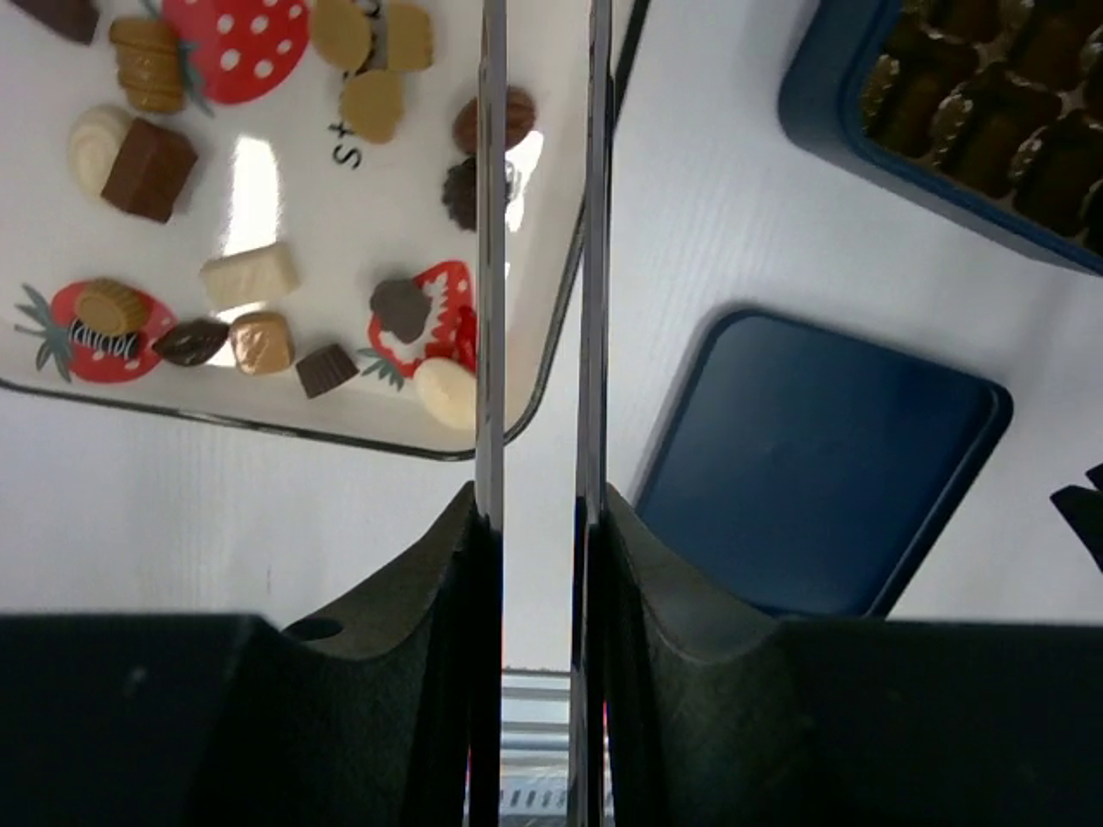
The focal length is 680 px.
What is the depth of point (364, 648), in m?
0.063
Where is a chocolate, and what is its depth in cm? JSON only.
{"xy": [155, 162], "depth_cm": 25.3}
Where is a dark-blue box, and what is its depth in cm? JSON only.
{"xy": [836, 55], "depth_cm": 25.2}
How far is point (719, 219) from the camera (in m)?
0.313
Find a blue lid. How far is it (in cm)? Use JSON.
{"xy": [821, 452], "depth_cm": 37.5}
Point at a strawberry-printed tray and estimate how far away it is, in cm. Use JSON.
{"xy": [285, 173], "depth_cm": 27.8}
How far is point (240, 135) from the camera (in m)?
0.270
